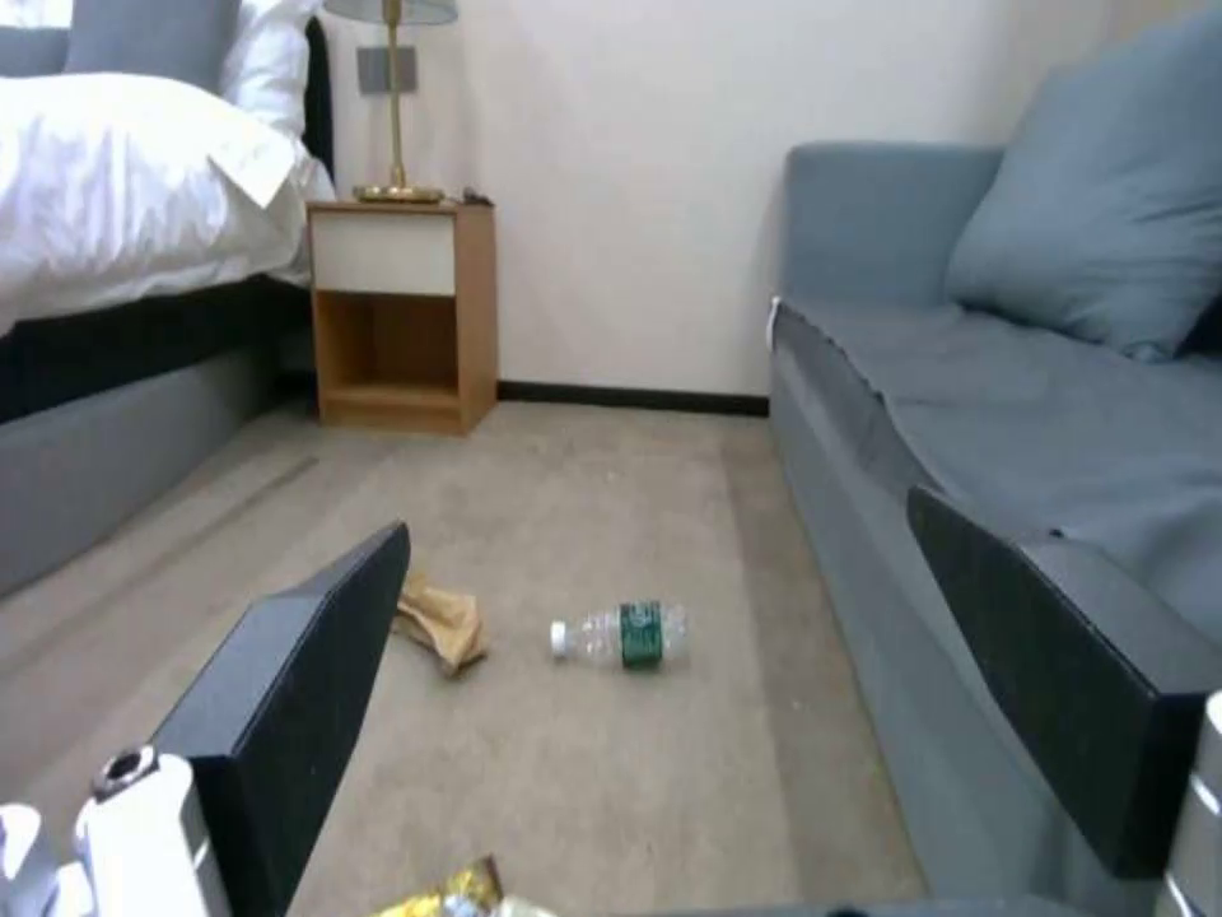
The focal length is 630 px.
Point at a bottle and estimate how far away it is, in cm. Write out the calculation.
Pixel: (642, 634)
Edge pixels: (550, 635), (686, 635)
Span in pixels = 686 - 550 = 136 px
Actual span ≈ 18.3 cm
Depth = focal length · actual span / span in pixels = 630 · 18.3 / 136 = 84.8 cm
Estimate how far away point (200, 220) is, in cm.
121.6
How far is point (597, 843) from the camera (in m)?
0.600
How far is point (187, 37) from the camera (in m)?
1.461
